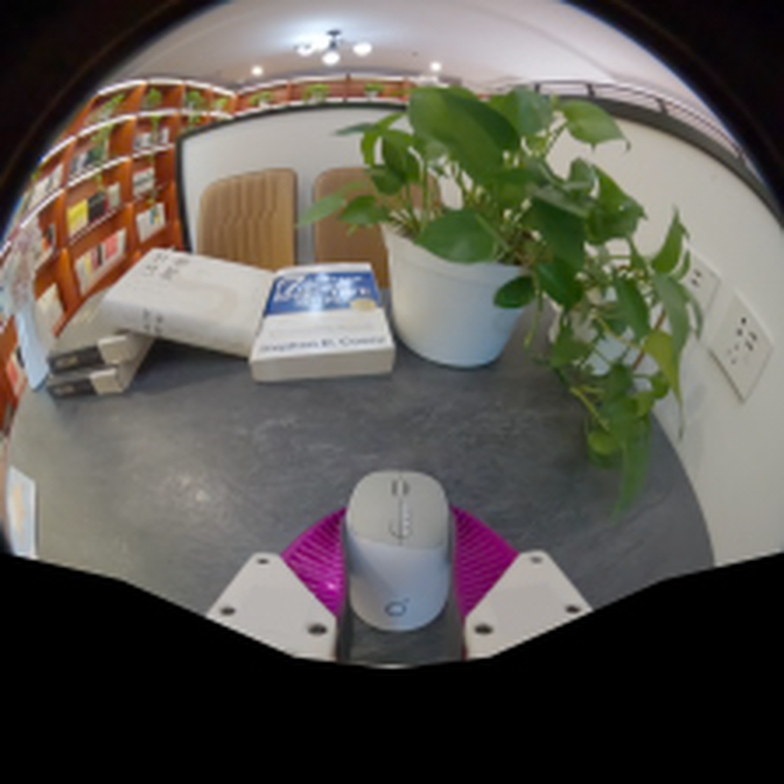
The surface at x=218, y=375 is 0.0 inches above the table.
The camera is 8.2 inches above the table.
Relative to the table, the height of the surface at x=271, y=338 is 1.2 inches.
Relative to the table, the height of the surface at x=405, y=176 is 7.2 inches.
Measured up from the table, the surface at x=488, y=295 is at 3.8 inches.
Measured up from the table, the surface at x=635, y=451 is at 2.1 inches.
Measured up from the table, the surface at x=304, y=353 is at 1.2 inches.
